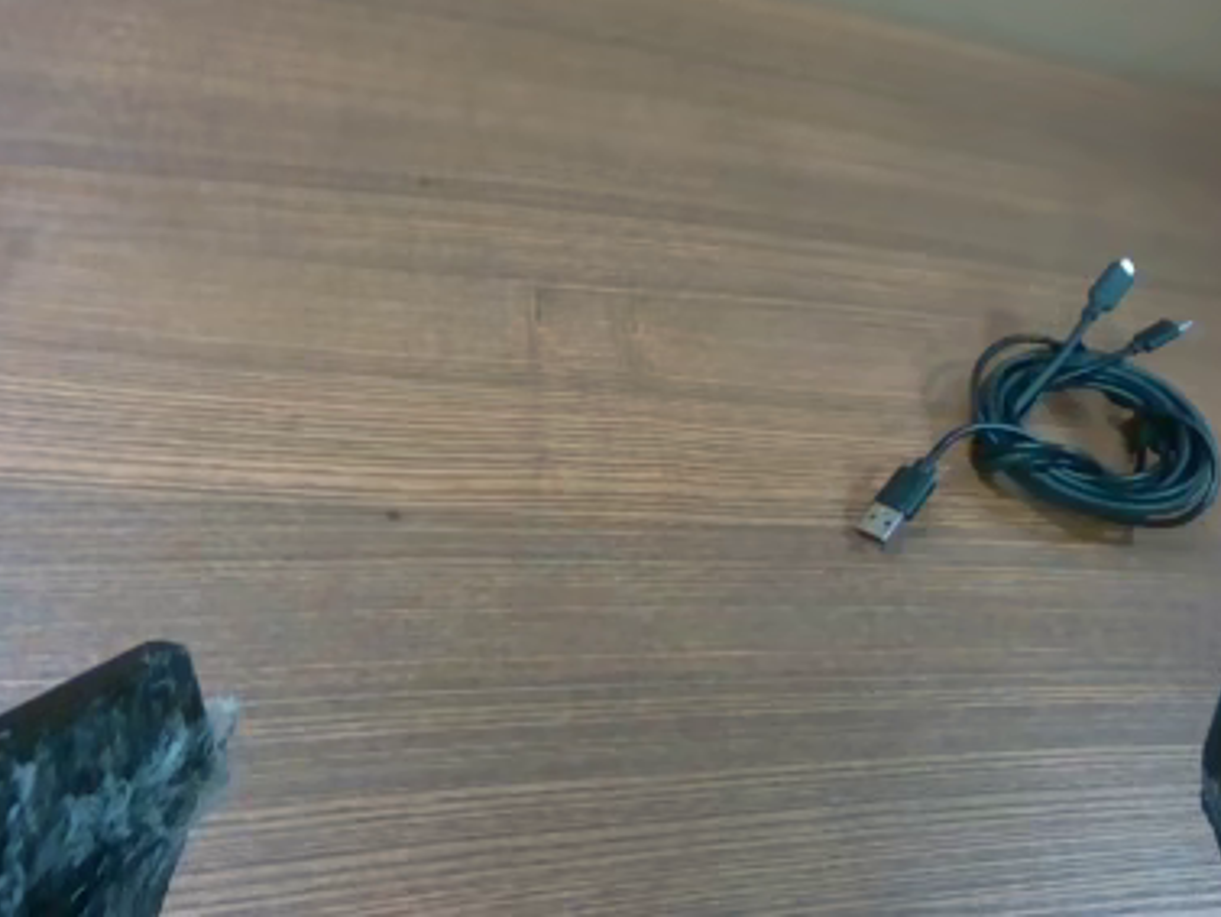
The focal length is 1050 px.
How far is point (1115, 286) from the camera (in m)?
0.446
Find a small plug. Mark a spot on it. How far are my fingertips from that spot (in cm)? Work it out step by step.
Where the fingertips would meet: pixel (710, 708), depth: about 9.5 cm
Small plug: pixel (908, 484), depth: about 36.0 cm
Ahead = object depth - fingertip depth = 36.0 - 9.5 = 26.5 cm
Right of the fingertips: about 6.5 cm
Down from the fingertips: about 1.7 cm
Total distance = sqrt(ahead^2 + right^2 + down^2) = sqrt(26.5^2 + 6.5^2 + 1.7^2) = 27.3 cm
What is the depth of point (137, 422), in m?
0.302
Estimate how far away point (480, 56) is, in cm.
49.1
